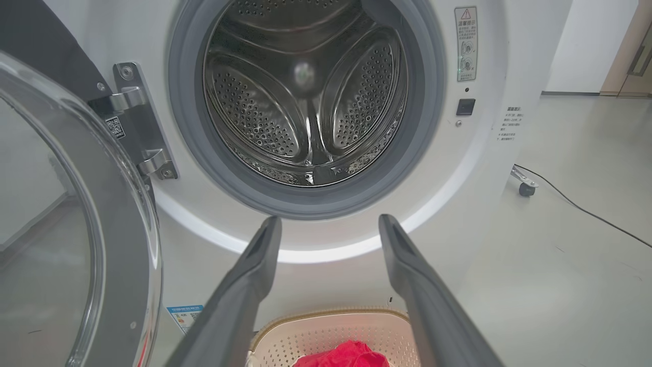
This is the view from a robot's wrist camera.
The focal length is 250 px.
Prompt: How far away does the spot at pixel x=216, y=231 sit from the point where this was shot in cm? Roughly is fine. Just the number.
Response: 38

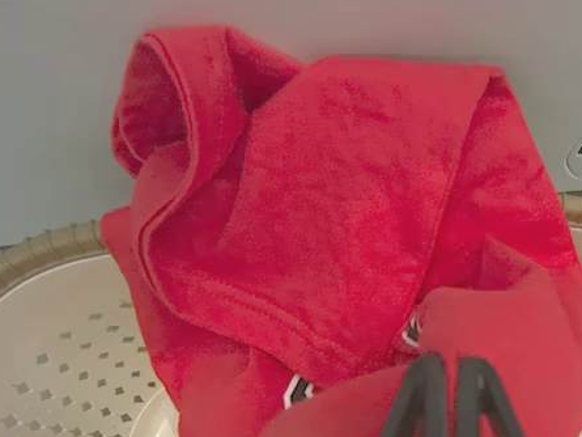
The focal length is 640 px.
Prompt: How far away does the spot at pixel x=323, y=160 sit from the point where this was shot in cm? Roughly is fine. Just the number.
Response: 19

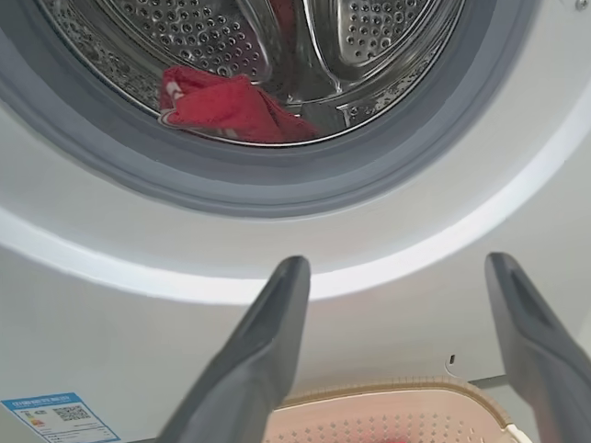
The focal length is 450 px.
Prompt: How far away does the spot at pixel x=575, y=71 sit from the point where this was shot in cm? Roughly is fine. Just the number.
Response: 26

